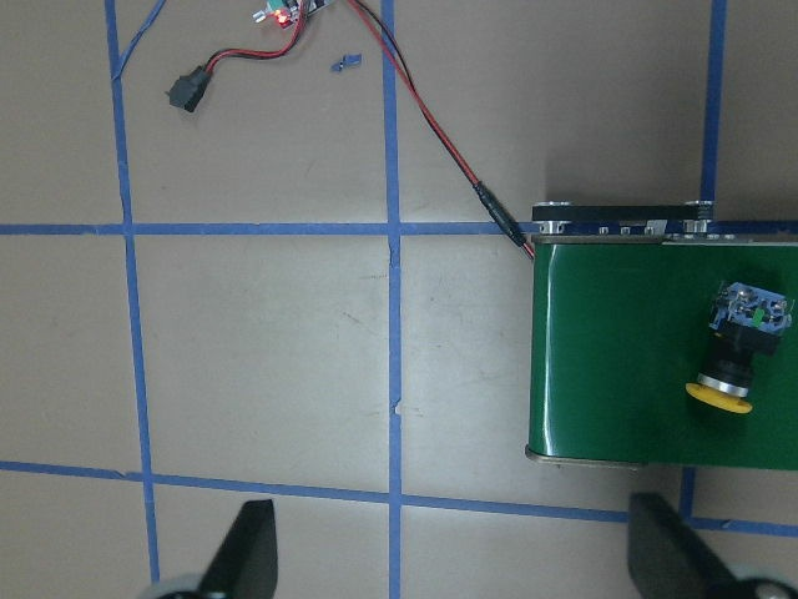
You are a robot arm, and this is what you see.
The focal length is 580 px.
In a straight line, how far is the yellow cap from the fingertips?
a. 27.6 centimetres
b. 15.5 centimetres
a
